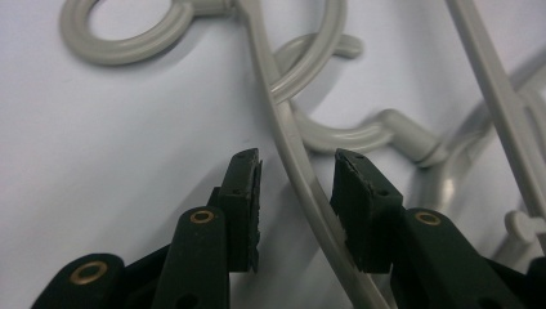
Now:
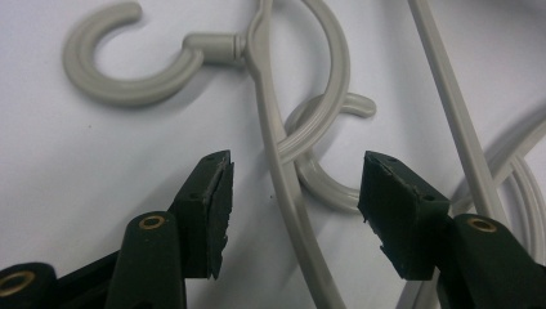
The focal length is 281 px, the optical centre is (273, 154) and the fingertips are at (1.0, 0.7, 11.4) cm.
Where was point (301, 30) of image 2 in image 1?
out of view
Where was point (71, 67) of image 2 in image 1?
[68, 35]
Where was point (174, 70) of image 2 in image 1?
[165, 25]
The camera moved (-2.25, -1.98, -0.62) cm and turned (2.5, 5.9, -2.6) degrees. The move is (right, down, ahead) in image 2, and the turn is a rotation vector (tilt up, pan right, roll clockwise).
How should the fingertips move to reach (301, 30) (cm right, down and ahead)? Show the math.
Same point in image 1: out of view, so can't triangulate
Estimated depth ≈ 17.1 cm
Right of the camera = (x - centre x) · depth / focal length = (301 - 273) · 17.1 / 281 = 1.7 cm
Down from the camera = (y - centre y) · depth / focal length = (30 - 154) · 17.1 / 281 = -7.5 cm
From the fingertips = (right, down, depth) - fingertips = (1.7, -7.5, 17.1) - (1.0, 0.7, 11.4) = (0.7, -8.2, 5.7) cm
Between the fingers? no
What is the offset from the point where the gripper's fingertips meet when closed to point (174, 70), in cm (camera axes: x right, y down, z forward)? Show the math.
Same point in image 1: (165, 25)
Lens distortion: small
Without the rotation = (165, 25) rotated by (-2.5, -5.9, 2.6) degrees = (139, 29)
Shift in y = 29 - 70 = -41 px
Pixels from centre = 29 - 154 = -125 px
Depth = (focal length · move down - pixels from centre · move ahead) / shift = (281 · (-1.98) - (-125) · (-0.62)) / (-41) = (-556.38 - 77.5) / (-41) = -633.88 / (-41) = 15.5 cm
Right of the camera = (x - centre x) · depth / focal length = (174 - 273) · 15.5 / 281 = -5.5 cm
Down from the camera = (y - centre y) · depth / focal length = (70 - 154) · 15.5 / 281 = -4.6 cm
From the fingertips = (right, down, depth) - fingertips = (-5.5, -4.6, 15.5) - (1.0, 0.7, 11.4) = (-6.5, -5.3, 4.1) cm
Between the fingers? no
